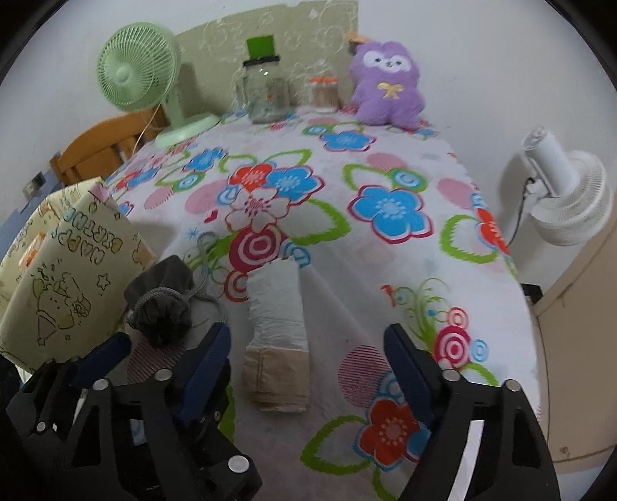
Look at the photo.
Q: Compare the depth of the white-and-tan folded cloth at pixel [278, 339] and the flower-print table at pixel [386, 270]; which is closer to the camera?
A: white-and-tan folded cloth
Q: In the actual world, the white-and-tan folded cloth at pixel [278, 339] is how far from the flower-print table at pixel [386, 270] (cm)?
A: 9.2
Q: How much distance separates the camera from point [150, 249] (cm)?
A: 18.7
